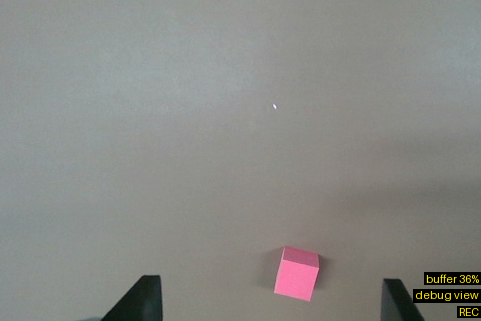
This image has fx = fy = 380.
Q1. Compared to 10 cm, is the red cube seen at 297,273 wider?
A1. no

